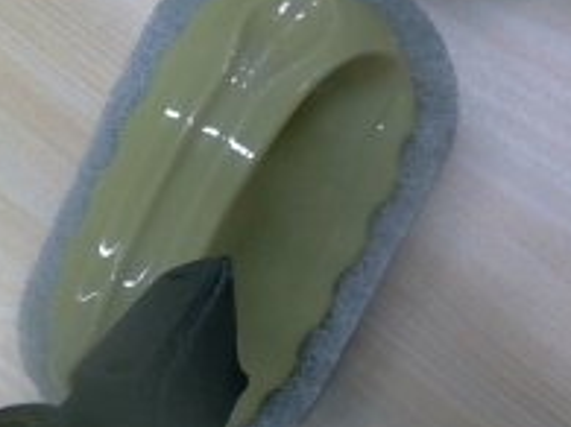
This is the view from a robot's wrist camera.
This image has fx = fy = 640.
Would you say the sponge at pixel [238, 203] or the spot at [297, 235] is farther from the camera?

The spot at [297, 235]

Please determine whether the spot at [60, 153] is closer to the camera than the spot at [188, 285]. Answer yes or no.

No

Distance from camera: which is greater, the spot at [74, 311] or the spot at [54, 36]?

The spot at [54, 36]

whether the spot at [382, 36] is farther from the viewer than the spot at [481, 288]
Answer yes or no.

No

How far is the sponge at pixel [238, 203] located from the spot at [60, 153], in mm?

92mm

